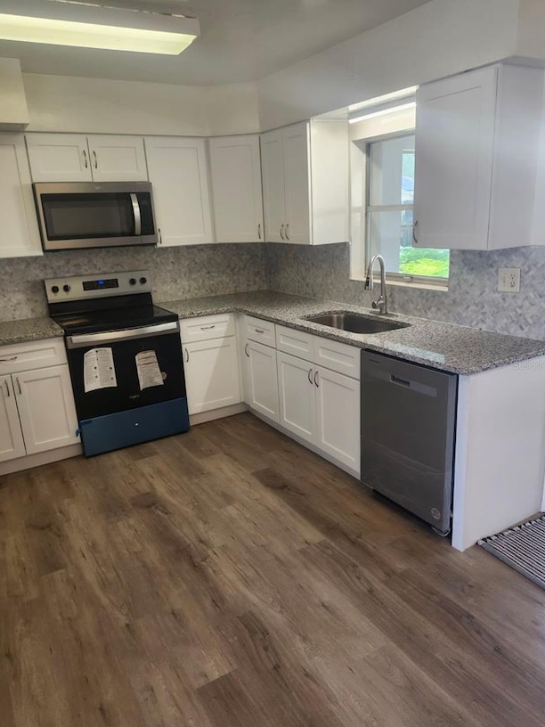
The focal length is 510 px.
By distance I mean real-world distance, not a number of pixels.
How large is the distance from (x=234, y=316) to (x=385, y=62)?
1.92 m

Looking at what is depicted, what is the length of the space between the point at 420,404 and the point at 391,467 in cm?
44

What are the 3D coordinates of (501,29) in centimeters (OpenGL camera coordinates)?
(90, 131, -203)

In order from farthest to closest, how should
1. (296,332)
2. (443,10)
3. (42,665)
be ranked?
(296,332)
(443,10)
(42,665)

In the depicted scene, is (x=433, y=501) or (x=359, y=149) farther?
(x=359, y=149)

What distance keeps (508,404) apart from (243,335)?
2.05 metres

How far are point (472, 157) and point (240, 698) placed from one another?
2288 mm

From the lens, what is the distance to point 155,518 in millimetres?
2751

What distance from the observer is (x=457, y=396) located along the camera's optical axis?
217 cm

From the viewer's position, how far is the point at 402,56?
2.50 m

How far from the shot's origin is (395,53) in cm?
253

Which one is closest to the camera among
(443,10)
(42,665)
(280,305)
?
(42,665)

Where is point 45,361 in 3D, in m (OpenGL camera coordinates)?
(-1.41, 0.01, -3.21)

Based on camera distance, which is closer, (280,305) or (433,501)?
(433,501)

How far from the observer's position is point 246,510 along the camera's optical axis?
2.77 meters

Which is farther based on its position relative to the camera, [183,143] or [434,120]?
[183,143]

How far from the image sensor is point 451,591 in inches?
82.4

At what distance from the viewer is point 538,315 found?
2.41m

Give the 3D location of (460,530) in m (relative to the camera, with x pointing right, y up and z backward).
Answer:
(0.84, -0.75, -2.30)

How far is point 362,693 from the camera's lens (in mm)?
1681

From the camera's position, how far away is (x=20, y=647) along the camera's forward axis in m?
1.95

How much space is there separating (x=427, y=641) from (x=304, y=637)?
1.48 feet

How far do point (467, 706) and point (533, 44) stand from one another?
7.93 ft
